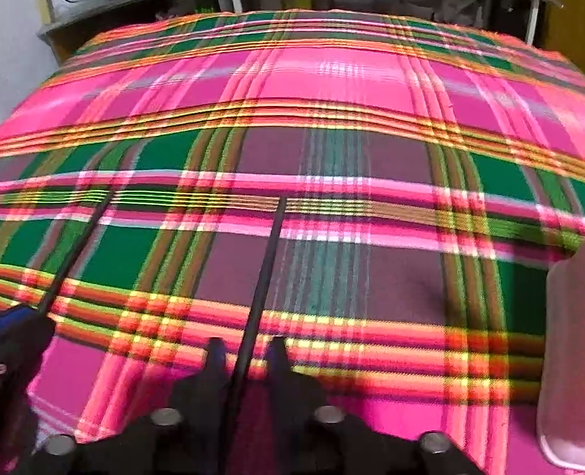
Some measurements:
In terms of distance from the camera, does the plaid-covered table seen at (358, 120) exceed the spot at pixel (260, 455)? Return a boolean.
True
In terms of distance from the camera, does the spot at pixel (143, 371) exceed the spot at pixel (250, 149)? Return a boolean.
False
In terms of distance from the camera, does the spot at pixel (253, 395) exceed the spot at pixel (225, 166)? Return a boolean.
False
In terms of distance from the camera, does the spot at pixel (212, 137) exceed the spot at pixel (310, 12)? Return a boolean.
False
